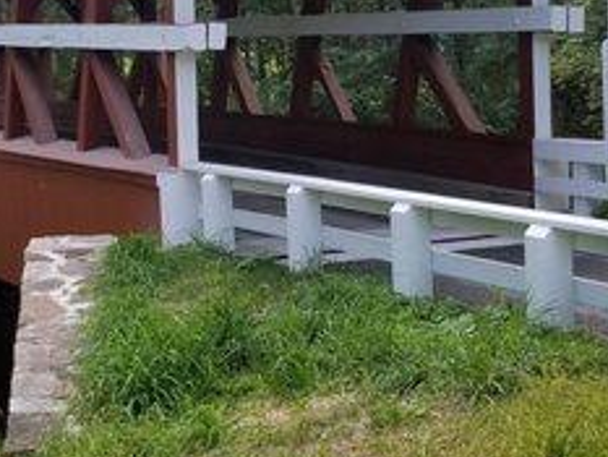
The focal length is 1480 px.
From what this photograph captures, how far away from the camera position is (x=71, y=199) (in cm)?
1172

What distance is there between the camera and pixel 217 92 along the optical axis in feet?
57.3

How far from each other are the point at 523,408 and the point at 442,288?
2.90m

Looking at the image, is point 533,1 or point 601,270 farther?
point 533,1

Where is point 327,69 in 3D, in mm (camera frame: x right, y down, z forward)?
(236, -1598, 14768)

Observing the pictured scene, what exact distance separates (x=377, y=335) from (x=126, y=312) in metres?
1.70

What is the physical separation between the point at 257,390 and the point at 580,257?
3.51 meters

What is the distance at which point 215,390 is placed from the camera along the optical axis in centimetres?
654

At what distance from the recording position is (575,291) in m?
6.86

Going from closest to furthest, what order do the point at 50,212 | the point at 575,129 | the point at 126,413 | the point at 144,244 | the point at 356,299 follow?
the point at 126,413, the point at 356,299, the point at 144,244, the point at 50,212, the point at 575,129

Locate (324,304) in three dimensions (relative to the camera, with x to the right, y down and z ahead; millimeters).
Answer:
(111, 393, 7739)

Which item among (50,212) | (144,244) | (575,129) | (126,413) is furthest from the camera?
(575,129)

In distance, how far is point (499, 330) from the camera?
6.64m

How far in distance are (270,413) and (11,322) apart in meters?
12.9

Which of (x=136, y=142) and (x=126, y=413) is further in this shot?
(x=136, y=142)

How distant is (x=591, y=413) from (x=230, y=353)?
213 cm

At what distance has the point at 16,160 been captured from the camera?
1260 centimetres

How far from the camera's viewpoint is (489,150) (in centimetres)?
1163

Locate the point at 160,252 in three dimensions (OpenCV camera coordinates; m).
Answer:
(-0.93, 0.15, 9.69)

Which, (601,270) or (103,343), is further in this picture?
(601,270)

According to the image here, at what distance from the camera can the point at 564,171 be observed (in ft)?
36.7

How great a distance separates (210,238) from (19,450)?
3697mm

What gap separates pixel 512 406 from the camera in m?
5.57
